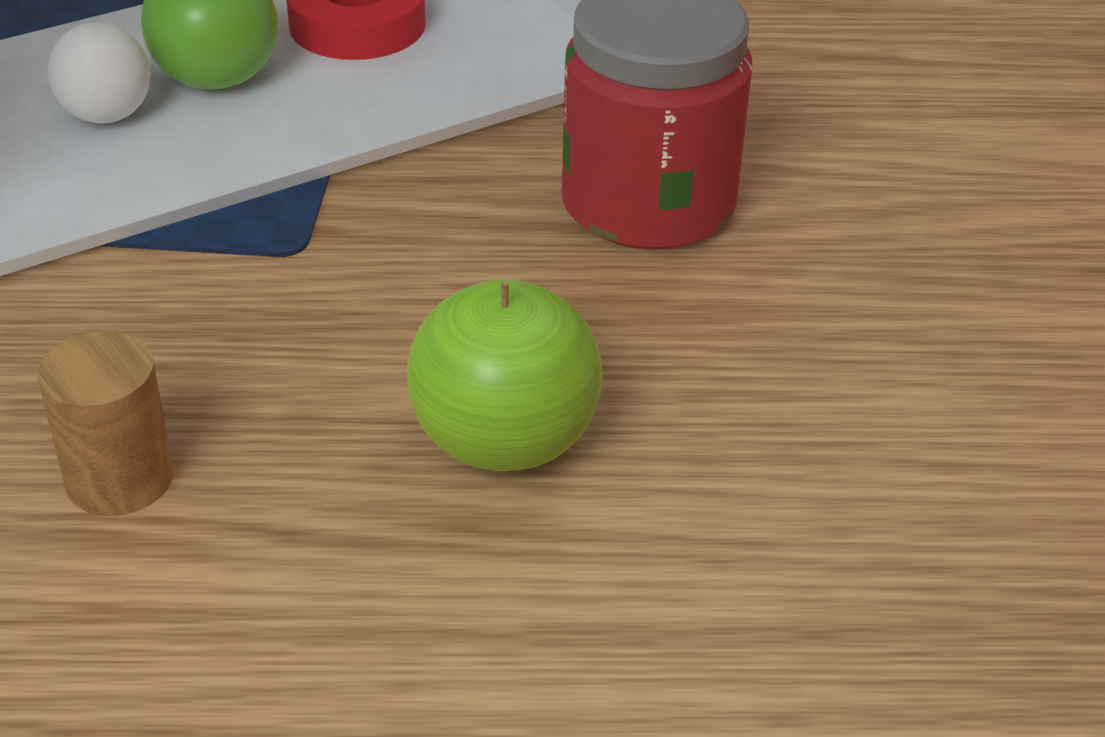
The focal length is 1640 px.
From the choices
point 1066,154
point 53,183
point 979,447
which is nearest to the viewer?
point 979,447

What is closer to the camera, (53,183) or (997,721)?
(997,721)

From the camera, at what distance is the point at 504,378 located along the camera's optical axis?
1.866 feet

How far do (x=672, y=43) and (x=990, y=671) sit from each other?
0.276 metres

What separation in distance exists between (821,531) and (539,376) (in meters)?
0.118

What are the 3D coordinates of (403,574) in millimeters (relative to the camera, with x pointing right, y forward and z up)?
(-52, 574, -72)

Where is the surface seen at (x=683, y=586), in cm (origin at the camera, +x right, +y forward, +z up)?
(4.6, 57.2, -7.6)

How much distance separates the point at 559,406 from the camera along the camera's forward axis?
1.891ft

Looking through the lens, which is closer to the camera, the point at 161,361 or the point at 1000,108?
the point at 161,361

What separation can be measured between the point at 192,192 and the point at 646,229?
0.201 metres

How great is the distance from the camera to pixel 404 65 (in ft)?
2.662

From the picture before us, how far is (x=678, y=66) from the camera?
654mm

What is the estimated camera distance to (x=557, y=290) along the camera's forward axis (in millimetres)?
695

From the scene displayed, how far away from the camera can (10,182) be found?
73.0 cm

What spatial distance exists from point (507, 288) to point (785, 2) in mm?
379

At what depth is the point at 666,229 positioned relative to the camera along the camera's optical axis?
0.703m

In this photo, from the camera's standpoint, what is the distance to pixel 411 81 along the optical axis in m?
0.800
